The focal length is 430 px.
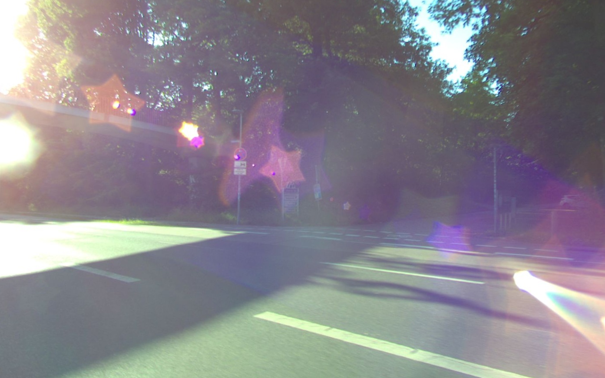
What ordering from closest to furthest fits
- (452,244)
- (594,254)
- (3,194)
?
(594,254), (452,244), (3,194)

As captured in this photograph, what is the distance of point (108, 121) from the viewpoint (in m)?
23.6

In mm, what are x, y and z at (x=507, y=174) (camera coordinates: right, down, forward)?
(27371, -1862, 57451)

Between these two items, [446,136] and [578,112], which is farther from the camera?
[446,136]

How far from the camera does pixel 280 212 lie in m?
24.2

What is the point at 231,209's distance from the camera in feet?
85.2

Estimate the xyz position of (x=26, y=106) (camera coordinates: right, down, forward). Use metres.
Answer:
(-12.89, -3.74, 20.44)

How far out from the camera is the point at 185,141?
28.2m

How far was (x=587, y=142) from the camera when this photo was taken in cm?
1951

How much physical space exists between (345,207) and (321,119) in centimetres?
515

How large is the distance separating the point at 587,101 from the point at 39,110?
2300cm

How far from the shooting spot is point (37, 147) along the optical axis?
43.7 m

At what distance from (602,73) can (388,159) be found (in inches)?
745

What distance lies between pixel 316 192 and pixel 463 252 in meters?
13.5

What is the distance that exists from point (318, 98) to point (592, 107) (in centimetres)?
1270

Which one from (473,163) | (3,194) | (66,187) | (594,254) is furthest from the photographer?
(473,163)

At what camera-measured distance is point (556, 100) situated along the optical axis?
15120 mm

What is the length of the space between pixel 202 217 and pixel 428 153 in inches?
835

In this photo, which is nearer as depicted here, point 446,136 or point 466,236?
point 466,236

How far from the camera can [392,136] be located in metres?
34.8

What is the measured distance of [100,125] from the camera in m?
23.8

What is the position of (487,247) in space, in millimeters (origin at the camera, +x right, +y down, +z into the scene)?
(4531, 1387, 10530)
